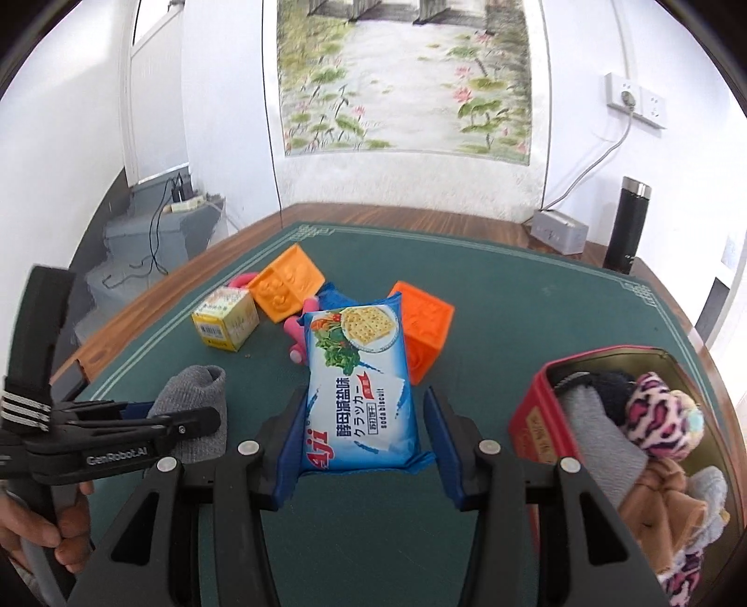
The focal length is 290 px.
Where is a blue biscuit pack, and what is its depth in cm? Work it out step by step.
Location: (360, 388)
Edges: (308, 387), (408, 381)
Span in pixels = √((408 − 308)² + (387 − 381)²) = 100 px
Actual span ≈ 3.8 cm
Distance from the camera = focal length × actual span / span in pixels = 290 × 3.8 / 100 = 11.0 cm
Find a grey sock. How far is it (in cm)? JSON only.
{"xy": [196, 388], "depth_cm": 17.5}
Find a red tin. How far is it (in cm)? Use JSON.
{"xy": [537, 420], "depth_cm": 14.7}
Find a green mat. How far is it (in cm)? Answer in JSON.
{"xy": [514, 299], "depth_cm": 32.7}
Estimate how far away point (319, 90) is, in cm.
56.2
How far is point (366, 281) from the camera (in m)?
0.371
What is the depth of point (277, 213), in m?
0.688
